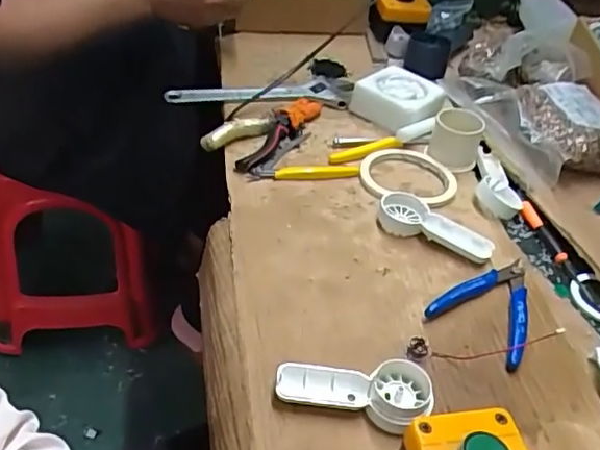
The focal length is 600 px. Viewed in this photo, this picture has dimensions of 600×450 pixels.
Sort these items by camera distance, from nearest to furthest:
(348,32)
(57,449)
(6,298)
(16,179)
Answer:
(57,449)
(348,32)
(16,179)
(6,298)

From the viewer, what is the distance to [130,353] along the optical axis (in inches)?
48.41

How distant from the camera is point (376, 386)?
44.0 cm

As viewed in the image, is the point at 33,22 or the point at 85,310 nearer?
the point at 33,22

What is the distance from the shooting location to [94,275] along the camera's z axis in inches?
48.76

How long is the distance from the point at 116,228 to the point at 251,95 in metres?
0.411

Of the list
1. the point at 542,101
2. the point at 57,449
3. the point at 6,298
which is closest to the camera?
the point at 57,449

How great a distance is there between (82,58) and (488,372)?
26.10 inches

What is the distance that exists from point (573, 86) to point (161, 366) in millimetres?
907

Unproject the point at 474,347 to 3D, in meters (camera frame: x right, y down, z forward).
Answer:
(0.143, 0.101, 0.502)

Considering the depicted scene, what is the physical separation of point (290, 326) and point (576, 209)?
0.343 metres

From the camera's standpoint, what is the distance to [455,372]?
47.4 centimetres

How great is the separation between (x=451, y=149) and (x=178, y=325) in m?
0.761

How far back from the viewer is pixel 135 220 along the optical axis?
93.4cm

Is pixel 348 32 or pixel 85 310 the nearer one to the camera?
pixel 348 32

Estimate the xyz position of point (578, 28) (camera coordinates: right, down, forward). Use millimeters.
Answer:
(350, -247, 774)

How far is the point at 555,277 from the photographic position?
0.572m

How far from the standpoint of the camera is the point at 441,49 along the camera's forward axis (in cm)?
77.8

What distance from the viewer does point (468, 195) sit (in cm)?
62.8

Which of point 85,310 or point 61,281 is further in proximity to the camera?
point 61,281

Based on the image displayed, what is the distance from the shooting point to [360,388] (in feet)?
1.461

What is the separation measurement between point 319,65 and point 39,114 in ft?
1.392

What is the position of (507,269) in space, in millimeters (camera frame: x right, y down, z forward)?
(187, 40, 552)
